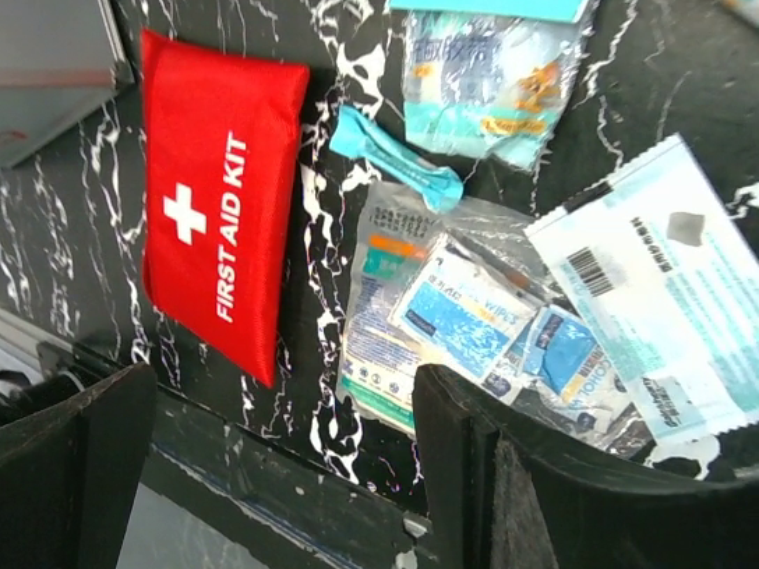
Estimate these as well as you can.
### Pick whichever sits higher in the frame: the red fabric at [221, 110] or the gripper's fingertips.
The red fabric at [221, 110]

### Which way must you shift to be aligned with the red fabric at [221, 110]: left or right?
Left

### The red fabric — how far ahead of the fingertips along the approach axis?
Roughly 181 millimetres

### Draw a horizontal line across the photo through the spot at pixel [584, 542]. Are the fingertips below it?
No

